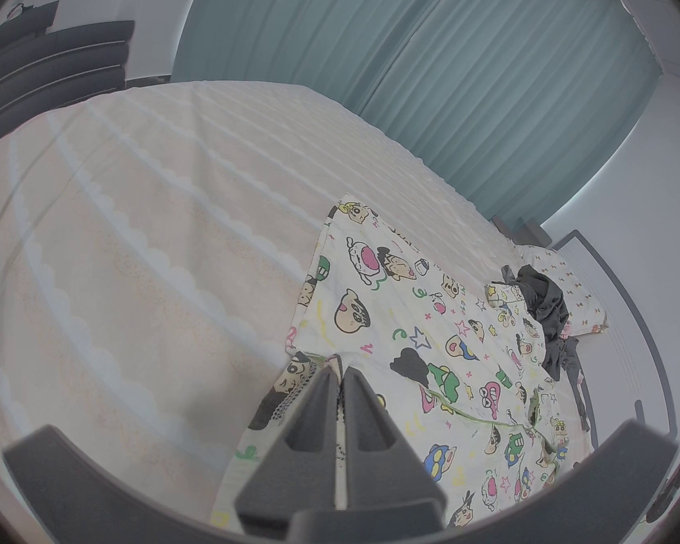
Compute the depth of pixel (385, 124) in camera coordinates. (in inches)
45.1 inches
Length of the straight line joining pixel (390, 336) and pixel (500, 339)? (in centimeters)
26.6 centimeters
